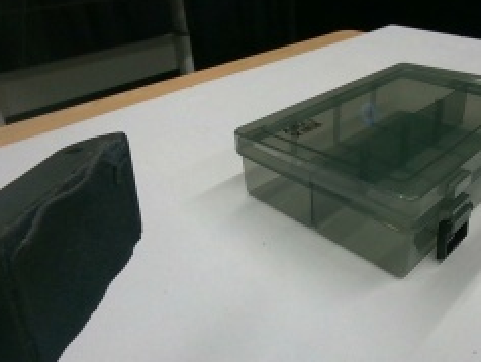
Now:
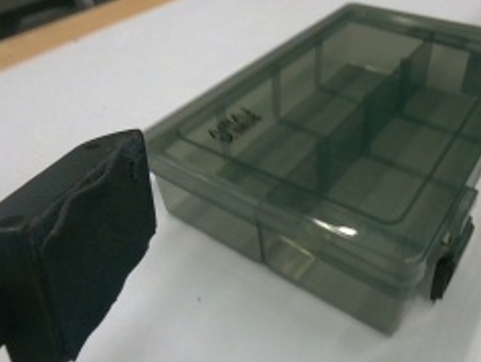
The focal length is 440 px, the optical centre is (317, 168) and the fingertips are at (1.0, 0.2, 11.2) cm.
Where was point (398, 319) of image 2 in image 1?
[407, 263]
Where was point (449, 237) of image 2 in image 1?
[445, 201]
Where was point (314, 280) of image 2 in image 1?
[350, 238]
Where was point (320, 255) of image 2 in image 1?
[350, 204]
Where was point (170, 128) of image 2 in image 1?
[258, 127]
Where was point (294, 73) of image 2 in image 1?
[352, 107]
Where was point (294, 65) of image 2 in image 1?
[352, 101]
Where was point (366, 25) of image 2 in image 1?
[413, 79]
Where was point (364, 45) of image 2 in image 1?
[411, 96]
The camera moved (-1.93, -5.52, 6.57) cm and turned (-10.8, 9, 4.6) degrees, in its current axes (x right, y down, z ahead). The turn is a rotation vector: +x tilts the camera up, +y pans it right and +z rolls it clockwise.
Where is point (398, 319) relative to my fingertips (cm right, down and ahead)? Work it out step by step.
Match in image 1: (407, 263)
Lens distortion: small
With the camera's turn undone = (407, 263) rotated by (10.8, -9, -4.6) degrees = (339, 173)
Shift in y = 173 - 319 = -146 px
Pixels from centre = 173 - 168 = 5 px
Depth = (focal length * move down - pixels from centre * move ahead) / shift = (440 * (-5.52) - 5 * 6.57) / (-146) = (-2428.8 - 32.85) / (-146) = -2461.65 / (-146) = 16.9 cm
Right of the camera = (x - centre x) * depth / focal length = (398 - 317) * 16.9 / 440 = 3.1 cm
Down from the camera = (y - centre y) * depth / focal length = (319 - 168) * 16.9 / 440 = 5.8 cm
From the fingertips = (right, down, depth) - fingertips = (3.1, 5.8, 16.9) - (1.0, 0.2, 11.2) = (2.1, 5.6, 5.7) cm
Between the fingers? no
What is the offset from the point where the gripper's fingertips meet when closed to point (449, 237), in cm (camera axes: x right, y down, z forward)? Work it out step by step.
Match in image 1: (445, 201)
Lens distortion: small
With the camera's turn undone = (445, 201) rotated by (10.8, -9, -4.6) degrees = (372, 111)
Shift in y = 111 - 237 = -126 px
Pixels from centre = 111 - 168 = -57 px
Depth = (focal length * move down - pixels from centre * move ahead) / shift = (440 * (-5.52) - (-57) * 6.57) / (-126) = (-2428.8 - (-374.49)) / (-126) = -2054.31 / (-126) = 16.3 cm
Right of the camera = (x - centre x) * depth / focal length = (449 - 317) * 16.3 / 440 = 4.9 cm
Down from the camera = (y - centre y) * depth / focal length = (237 - 168) * 16.3 / 440 = 2.6 cm
From the fingertips = (right, down, depth) - fingertips = (4.9, 2.6, 16.3) - (1.0, 0.2, 11.2) = (3.9, 2.4, 5.1) cm
Between the fingers? no
